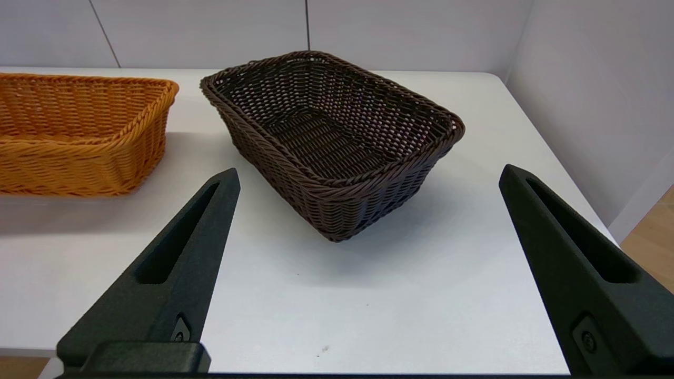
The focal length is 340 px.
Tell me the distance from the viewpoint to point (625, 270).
around 3.0 inches
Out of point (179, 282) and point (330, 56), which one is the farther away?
point (330, 56)
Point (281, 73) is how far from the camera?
around 18.6 inches
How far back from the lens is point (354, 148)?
around 17.7 inches
